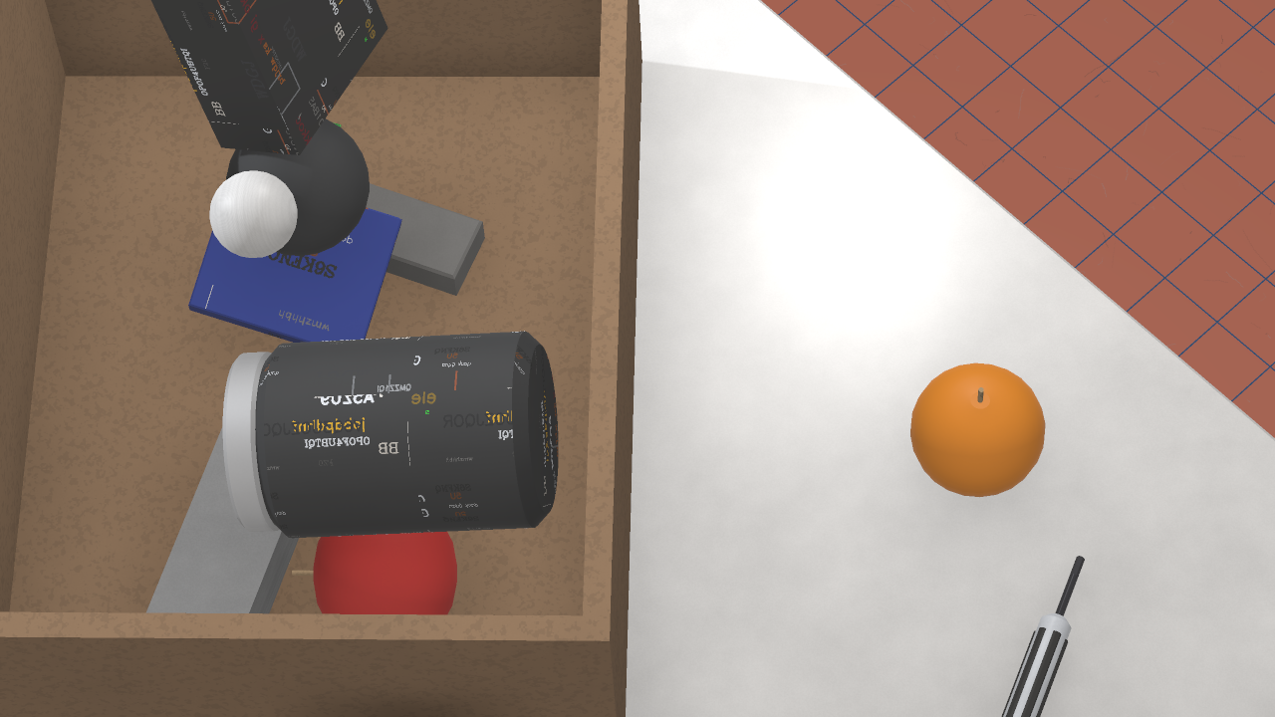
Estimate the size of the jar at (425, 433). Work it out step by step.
Physical size ≈ 15.0 cm
Opposite edges: (223, 442), (557, 428)
Size in pixels = √((557 - 223)² + (442 - 428)²) = 334 px
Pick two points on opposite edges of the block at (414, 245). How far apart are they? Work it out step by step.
Physical size ≈ 3.8 cm
Opposite edges: (404, 278), (429, 204)
Size in pixels = √((429 - 404)² + (278 - 204)²) = 78 px
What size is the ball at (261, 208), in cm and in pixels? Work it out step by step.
Physical size ≈ 3.9 cm
Opposite edges: (217, 238), (289, 190)
Size in pixels = √((289 - 217)² + (238 - 190)²) = 87 px
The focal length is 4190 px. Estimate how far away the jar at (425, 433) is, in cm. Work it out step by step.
Depth = focal length · physical size / size in pixels = 4190 · 15.0 / 334 = 188.2 cm
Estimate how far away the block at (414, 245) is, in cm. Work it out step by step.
Depth = focal length · physical size / size in pixels = 4190 · 3.8 / 78 = 204.1 cm
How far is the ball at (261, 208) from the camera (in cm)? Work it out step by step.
Depth = focal length · physical size / size in pixels = 4190 · 3.9 / 87 = 187.8 cm
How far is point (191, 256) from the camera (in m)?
2.043
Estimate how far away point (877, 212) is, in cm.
204.7
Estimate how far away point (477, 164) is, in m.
2.064
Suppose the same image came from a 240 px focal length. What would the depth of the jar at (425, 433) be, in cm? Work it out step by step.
Depth = focal length · physical size / size in pixels = 240 · 15.0 / 334 = 10.8 cm
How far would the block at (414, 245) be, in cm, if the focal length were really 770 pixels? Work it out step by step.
Depth = focal length · physical size / size in pixels = 770 · 3.8 / 78 = 37.5 cm
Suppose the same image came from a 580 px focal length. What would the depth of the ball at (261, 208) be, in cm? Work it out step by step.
Depth = focal length · physical size / size in pixels = 580 · 3.9 / 87 = 26.0 cm
